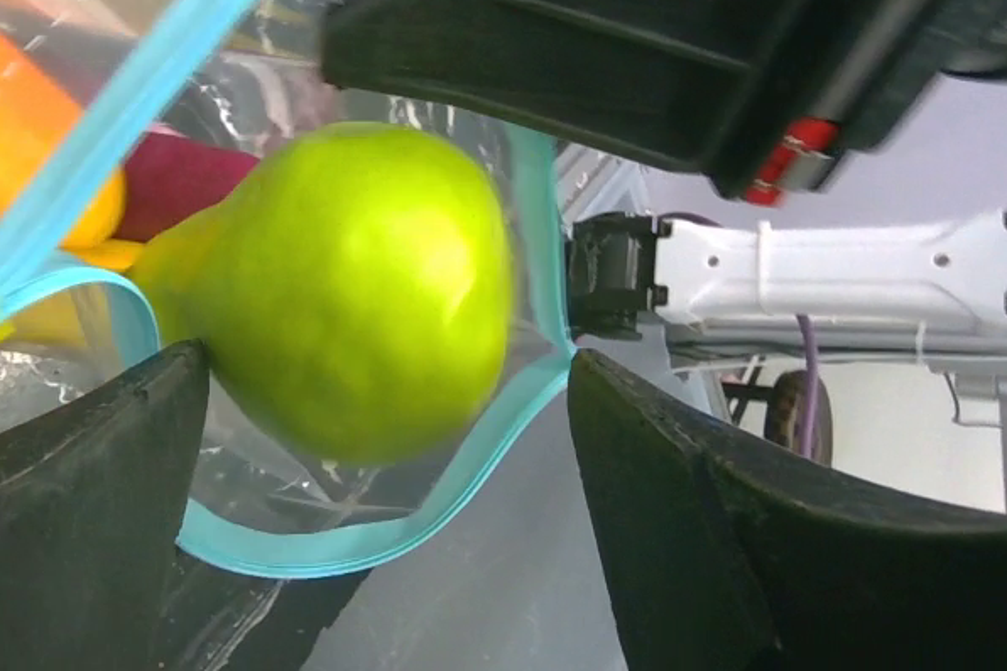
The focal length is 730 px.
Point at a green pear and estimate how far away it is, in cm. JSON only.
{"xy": [362, 274], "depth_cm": 13.0}
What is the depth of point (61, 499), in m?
0.08
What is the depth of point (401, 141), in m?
0.14
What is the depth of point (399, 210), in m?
0.13
